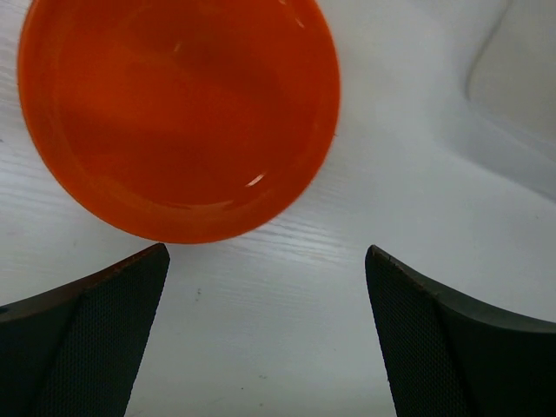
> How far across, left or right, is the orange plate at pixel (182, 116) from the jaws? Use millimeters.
Close to 44 millimeters left.
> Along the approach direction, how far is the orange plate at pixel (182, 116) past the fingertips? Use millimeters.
69 millimeters forward.
